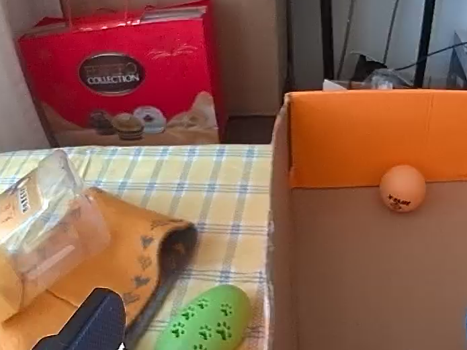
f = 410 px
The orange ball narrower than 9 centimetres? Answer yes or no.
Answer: Yes.
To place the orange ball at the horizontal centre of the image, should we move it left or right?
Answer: left
